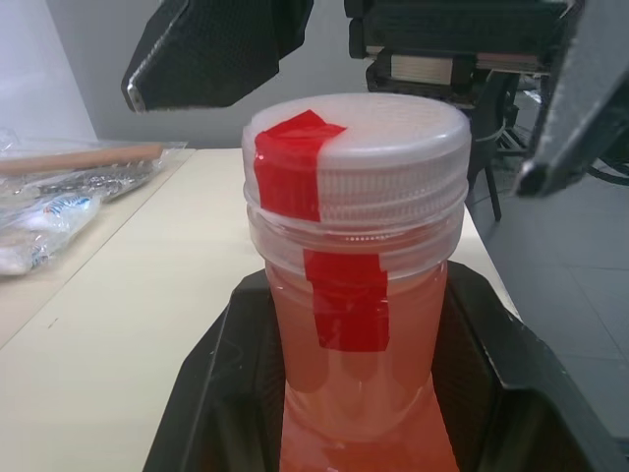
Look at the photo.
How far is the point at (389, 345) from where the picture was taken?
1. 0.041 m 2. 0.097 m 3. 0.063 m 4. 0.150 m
3.

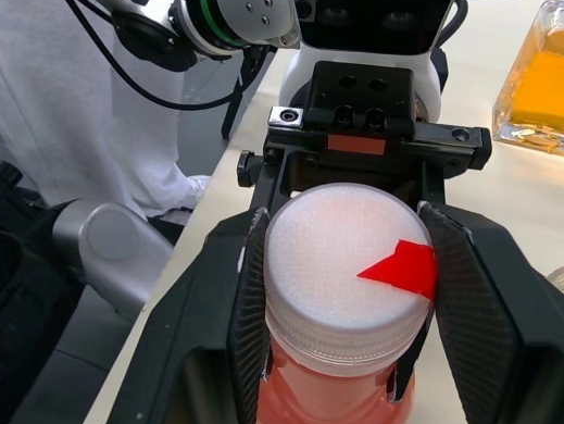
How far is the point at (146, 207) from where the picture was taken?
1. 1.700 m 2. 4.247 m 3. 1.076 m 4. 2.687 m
3.

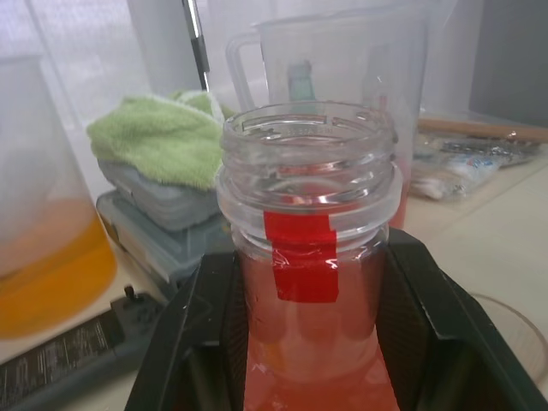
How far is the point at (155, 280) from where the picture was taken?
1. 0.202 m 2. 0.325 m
2.

